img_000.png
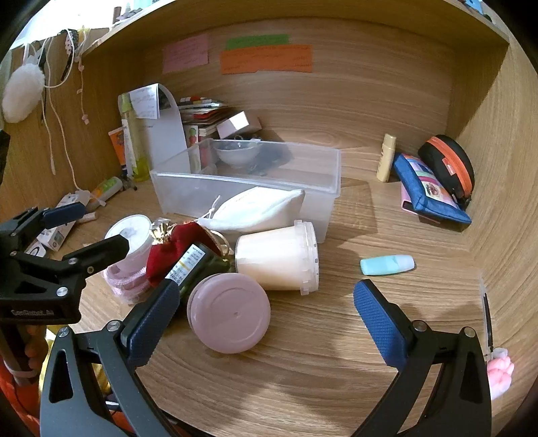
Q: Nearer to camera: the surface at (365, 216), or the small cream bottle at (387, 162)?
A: The surface at (365, 216)
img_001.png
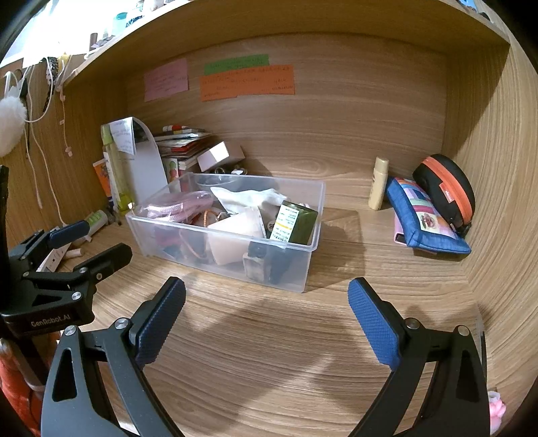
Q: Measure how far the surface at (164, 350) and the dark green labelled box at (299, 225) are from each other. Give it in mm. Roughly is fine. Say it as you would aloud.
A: One hundred ninety-two millimetres
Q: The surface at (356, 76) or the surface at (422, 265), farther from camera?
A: The surface at (356, 76)
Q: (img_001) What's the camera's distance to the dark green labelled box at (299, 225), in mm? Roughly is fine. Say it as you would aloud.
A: Two hundred eight millimetres
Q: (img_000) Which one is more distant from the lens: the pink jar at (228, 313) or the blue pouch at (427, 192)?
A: The blue pouch
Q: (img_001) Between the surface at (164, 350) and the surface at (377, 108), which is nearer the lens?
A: The surface at (164, 350)
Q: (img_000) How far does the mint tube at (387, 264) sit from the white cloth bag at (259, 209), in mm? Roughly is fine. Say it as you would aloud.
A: One hundred fifty-two millimetres
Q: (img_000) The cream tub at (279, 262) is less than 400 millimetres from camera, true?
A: Yes
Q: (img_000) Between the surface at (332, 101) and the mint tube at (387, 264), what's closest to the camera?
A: The mint tube at (387, 264)
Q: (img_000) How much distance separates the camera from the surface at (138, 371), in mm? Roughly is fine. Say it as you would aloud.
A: One hundred twenty-two millimetres
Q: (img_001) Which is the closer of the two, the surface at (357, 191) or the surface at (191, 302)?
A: The surface at (191, 302)
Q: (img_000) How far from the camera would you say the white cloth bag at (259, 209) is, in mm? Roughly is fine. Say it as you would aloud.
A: One hundred ninety-two millimetres
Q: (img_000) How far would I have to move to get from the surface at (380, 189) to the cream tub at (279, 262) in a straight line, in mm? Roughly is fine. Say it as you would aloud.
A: Three hundred five millimetres
